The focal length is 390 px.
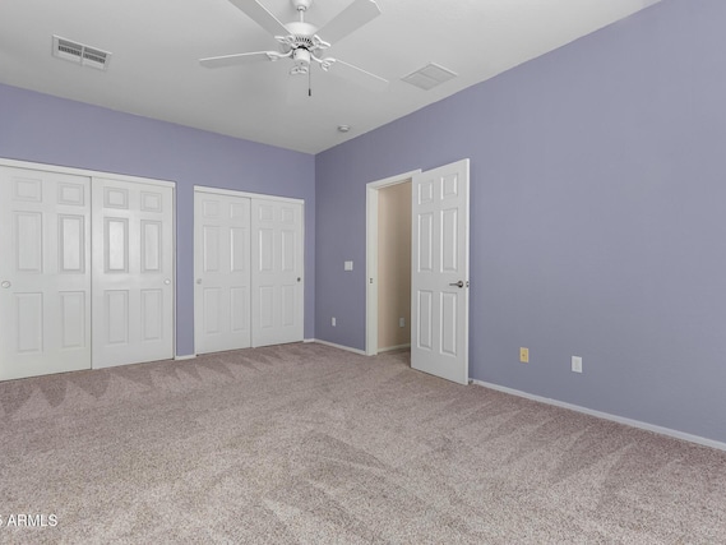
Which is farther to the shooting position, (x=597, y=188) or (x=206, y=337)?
(x=206, y=337)

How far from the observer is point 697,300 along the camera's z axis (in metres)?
2.28

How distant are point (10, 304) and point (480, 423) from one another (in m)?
4.28

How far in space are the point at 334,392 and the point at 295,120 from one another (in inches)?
117

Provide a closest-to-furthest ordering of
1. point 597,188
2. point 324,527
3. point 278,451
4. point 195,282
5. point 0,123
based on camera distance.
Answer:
point 324,527, point 278,451, point 597,188, point 0,123, point 195,282

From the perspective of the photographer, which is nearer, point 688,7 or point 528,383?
point 688,7

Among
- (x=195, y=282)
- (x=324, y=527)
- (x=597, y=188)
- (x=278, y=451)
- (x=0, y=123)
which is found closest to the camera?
(x=324, y=527)

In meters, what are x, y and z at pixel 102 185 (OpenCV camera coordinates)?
(-2.72, -0.91, 4.17)

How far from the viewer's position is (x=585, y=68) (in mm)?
2783

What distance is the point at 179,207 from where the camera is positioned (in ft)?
15.1

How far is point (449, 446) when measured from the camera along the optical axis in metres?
2.29

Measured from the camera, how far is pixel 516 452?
2.20 meters

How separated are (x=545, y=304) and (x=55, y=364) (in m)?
4.61

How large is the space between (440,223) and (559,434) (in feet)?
6.69

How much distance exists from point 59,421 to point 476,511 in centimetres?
279

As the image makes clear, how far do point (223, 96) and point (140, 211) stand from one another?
1.63 meters

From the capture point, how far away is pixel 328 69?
8.41ft

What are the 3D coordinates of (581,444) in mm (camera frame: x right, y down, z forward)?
(1303, 1027, 2284)

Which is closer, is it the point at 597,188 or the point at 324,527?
the point at 324,527

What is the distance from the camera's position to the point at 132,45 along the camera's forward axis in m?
2.94

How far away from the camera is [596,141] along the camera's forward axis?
2729mm

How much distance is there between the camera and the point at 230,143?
4.98 metres

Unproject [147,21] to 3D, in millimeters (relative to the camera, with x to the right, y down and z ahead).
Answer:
(-1439, -1681, 2655)
